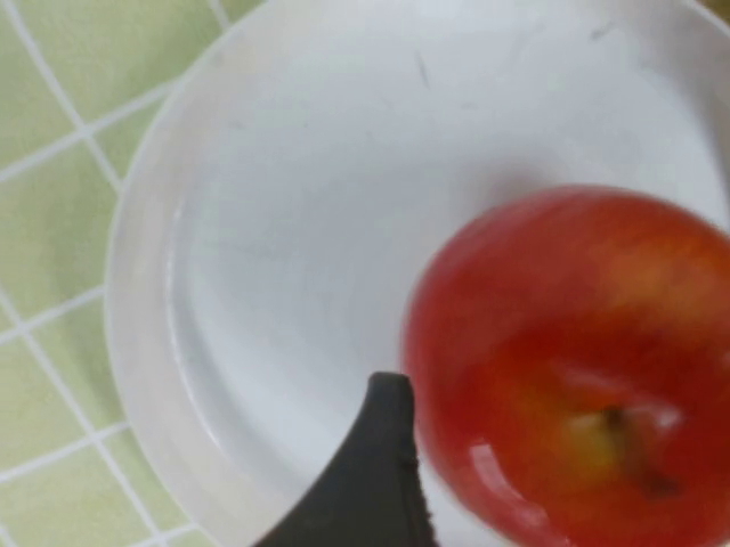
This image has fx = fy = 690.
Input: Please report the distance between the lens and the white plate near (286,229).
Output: 19 cm
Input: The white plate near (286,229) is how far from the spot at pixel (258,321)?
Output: 3 cm
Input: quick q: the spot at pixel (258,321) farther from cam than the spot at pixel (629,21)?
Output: yes
